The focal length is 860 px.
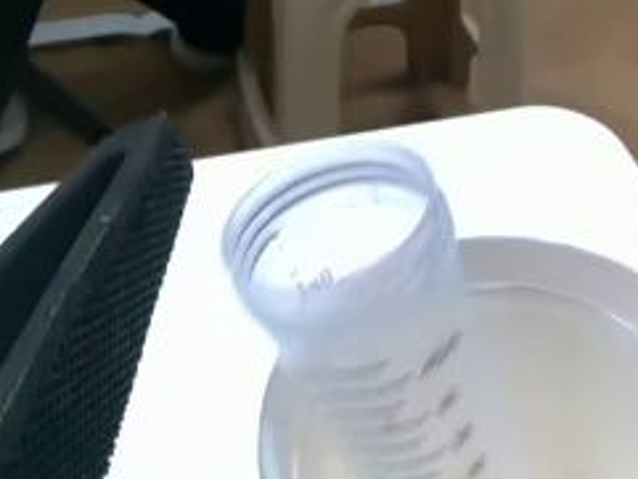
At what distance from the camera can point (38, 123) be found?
142.7cm

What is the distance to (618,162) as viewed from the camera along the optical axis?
0.290 meters

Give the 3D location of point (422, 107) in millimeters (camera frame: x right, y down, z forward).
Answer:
(175, -220, 1412)

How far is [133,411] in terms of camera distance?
0.769 feet

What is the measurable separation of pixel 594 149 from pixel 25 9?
2.031 ft

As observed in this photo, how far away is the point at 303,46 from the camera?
1003 millimetres

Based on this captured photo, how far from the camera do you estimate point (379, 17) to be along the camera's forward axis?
1.343 m

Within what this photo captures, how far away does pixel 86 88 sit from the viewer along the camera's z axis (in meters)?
1.471

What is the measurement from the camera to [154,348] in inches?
9.75

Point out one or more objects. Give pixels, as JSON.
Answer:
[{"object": "blue-and-white paper cup", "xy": [530, 456]}, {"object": "clear plastic tube", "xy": [387, 374]}]

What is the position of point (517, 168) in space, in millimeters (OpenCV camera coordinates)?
(70, -25, 292)

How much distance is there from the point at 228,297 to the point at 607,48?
4.704 feet

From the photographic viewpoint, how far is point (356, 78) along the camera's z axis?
146.0 cm
